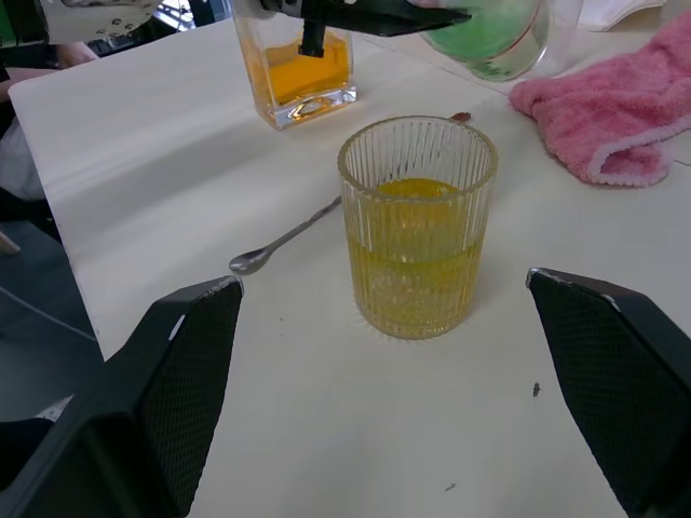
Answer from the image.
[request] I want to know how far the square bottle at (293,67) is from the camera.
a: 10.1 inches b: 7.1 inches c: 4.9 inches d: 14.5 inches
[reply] d
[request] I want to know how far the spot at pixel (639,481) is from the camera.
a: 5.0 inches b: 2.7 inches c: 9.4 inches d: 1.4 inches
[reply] b
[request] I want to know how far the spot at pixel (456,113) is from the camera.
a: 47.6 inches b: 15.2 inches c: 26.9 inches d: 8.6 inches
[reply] b
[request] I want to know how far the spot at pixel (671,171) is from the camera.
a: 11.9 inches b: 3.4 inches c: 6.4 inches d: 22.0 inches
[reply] a
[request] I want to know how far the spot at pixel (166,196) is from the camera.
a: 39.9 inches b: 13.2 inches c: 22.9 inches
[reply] b
